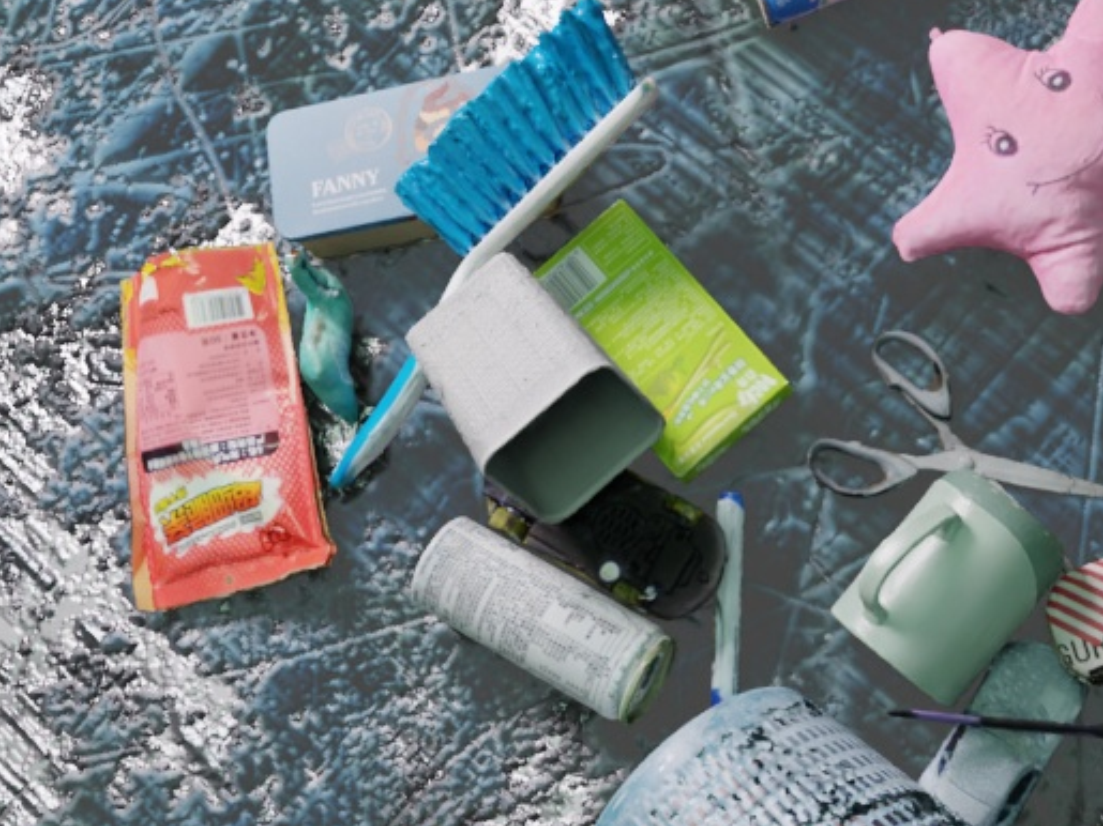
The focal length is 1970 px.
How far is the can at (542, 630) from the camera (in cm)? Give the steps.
Endpoints: (422, 552), (656, 687)
True span ≈ 15.1 cm
Span in the image = √((656 - 422)² + (687 - 552)²) = 270 px
Distance from the camera = focal length · true span / span in the image = 1970 · 15.1 / 270 = 110.2 cm
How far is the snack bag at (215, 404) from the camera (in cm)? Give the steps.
Endpoints: (173, 253), (239, 593)
True span ≈ 20.7 cm
Span in the image = √((239 - 173)² + (593 - 253)²) = 346 px
Distance from the camera = focal length · true span / span in the image = 1970 · 20.7 / 346 = 117.9 cm
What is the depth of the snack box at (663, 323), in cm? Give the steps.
Endpoints: (570, 239), (740, 438)
True span ≈ 15.3 cm
Span in the image = √((740 - 570)² + (438 - 239)²) = 262 px
Distance from the camera = focal length · true span / span in the image = 1970 · 15.3 / 262 = 115.0 cm
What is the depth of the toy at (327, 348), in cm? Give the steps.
Endpoints: (309, 253), (333, 416)
True span ≈ 9.8 cm
Span in the image = √((333 - 309)² + (416 - 253)²) = 165 px
Distance from the camera = focal length · true span / span in the image = 1970 · 9.8 / 165 = 117.0 cm
